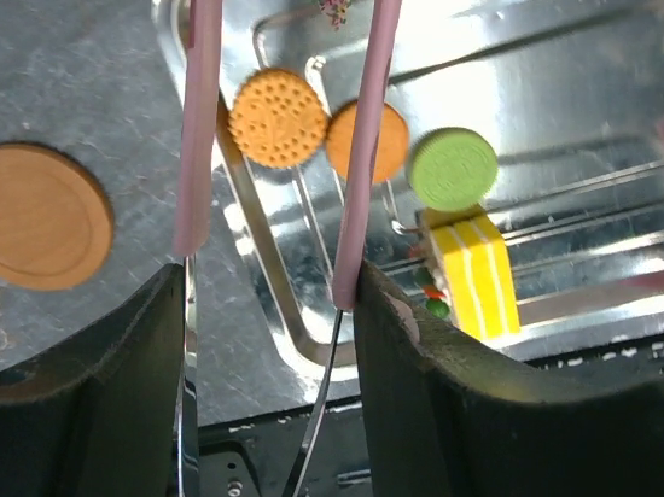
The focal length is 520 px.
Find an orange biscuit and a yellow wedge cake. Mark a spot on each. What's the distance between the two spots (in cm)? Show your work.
Orange biscuit: at (277, 117), depth ≈ 25.4 cm
Yellow wedge cake: at (469, 244), depth ≈ 26.9 cm
Offset across the image ≈ 11.7 cm
Depth offset = 26.9 − 25.4 = 1.5 cm
Straight-line distance = √(offset across the image² + depth offset²) = √(11.7² + 1.5²) = 11.8 cm
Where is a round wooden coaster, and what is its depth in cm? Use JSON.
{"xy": [28, 204], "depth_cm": 28.5}
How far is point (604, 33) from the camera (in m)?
0.246
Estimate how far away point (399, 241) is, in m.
0.297
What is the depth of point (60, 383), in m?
0.070
